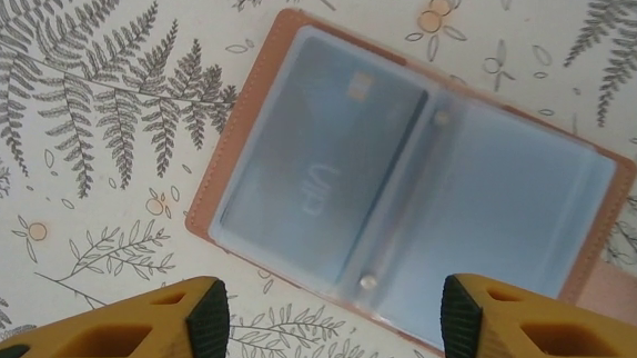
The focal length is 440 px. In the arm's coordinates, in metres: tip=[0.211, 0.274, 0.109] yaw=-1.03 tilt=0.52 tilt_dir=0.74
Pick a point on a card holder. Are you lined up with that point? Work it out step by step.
Card holder: pixel (408, 206)
Where the gripper would land: (358, 233)
Error right in the picture ≈ 0.020 m
Error up in the picture ≈ 0.010 m
Picture right, in the arm's axes = (cos(yaw), sin(yaw)) = (cos(-1.03), sin(-1.03)) = (0.515, -0.857)
Picture up, in the arm's axes = (-sin(yaw), cos(yaw)) = (0.857, 0.515)
Move = error right × picture right + error up × picture up = 0.020 × (0.515, -0.857) + 0.010 × (0.857, 0.515) = (0.019, -0.012) m
New position = tip + move = (0.211, 0.274) + (0.019, -0.012) = (0.230, 0.262) m
Distance to move = √(0.019² + (-0.012)²) = 0.022 m
Lined up (within 0.02 m)? 0.022 ≥ 0.02, so no
